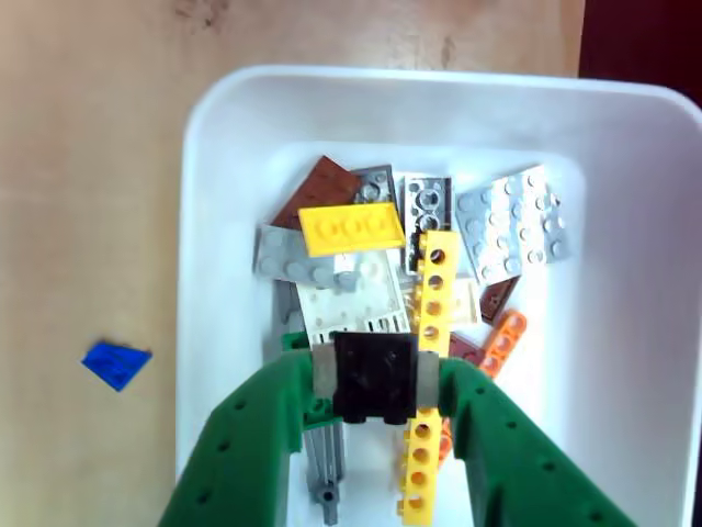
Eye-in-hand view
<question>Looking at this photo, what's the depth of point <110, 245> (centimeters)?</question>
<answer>Point <110, 245> sits about 20.2 cm away.</answer>
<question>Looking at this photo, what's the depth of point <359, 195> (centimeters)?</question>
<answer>Point <359, 195> sits about 18.5 cm away.</answer>
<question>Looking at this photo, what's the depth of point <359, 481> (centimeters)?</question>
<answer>Point <359, 481> sits about 20.0 cm away.</answer>
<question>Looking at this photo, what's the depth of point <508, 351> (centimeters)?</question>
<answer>Point <508, 351> sits about 19.1 cm away.</answer>
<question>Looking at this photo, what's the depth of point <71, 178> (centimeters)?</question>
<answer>Point <71, 178> sits about 19.8 cm away.</answer>
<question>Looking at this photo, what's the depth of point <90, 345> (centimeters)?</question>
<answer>Point <90, 345> sits about 20.7 cm away.</answer>
